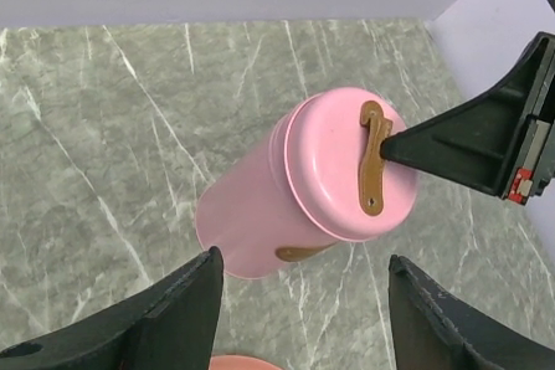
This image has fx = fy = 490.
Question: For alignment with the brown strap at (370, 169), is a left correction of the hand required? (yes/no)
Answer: No.

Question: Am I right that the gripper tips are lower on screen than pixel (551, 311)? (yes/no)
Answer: No.

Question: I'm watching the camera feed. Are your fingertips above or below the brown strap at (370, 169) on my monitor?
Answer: Below.

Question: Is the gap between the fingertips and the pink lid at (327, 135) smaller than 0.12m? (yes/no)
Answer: No.

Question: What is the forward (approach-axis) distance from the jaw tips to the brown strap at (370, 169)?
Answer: 14.3cm.

